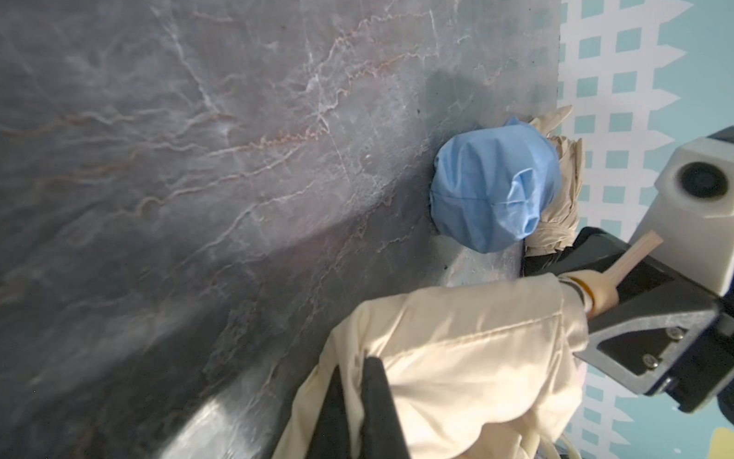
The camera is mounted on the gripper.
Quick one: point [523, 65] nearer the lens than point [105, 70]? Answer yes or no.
No.

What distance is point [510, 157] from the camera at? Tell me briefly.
It's 0.156 meters away.

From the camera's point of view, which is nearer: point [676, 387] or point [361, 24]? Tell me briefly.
Point [361, 24] sits closer.

